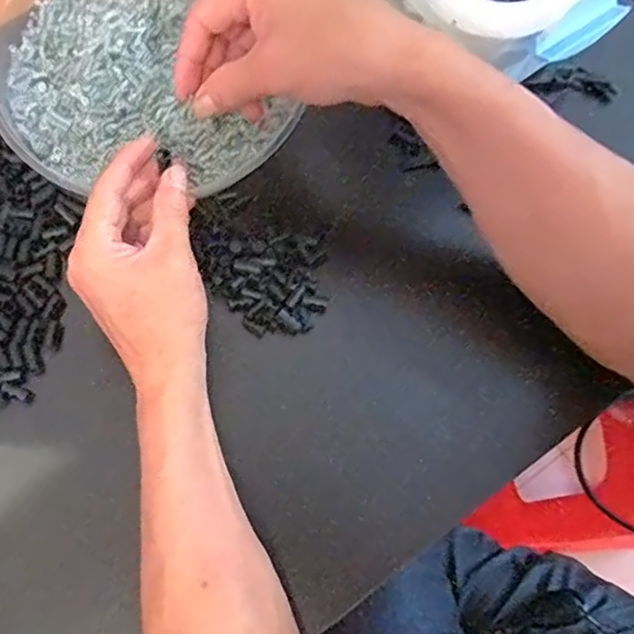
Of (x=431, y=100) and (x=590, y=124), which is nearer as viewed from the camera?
(x=431, y=100)

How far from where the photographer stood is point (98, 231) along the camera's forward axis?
0.309 metres

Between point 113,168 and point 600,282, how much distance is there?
28.5 centimetres

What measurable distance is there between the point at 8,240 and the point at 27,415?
0.405 feet

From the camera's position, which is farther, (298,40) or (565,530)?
(565,530)

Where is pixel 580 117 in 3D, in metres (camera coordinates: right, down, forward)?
(0.203, -0.154, 0.522)

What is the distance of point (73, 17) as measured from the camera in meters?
0.433

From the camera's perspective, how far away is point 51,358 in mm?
369

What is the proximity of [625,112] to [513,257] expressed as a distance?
20.5cm

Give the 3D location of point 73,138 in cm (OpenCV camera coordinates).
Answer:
(-17.6, -12.6, 40.5)

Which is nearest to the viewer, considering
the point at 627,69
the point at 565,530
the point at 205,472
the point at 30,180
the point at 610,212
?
the point at 205,472

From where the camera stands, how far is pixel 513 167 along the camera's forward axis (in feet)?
1.151

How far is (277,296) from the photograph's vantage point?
402 millimetres

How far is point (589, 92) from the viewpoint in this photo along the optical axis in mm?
513

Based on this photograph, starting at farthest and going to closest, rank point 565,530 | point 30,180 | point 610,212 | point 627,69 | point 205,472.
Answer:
1. point 565,530
2. point 627,69
3. point 30,180
4. point 610,212
5. point 205,472

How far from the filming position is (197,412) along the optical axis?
322mm

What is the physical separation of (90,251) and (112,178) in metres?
0.048

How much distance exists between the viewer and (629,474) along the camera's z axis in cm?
75.9

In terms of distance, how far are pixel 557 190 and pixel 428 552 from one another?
0.332 metres

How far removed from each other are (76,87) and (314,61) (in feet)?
0.636

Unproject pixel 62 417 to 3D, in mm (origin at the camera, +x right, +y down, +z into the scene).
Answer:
(-173, 68, 363)

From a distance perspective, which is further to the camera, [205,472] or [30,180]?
[30,180]

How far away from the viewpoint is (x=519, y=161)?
13.72 inches
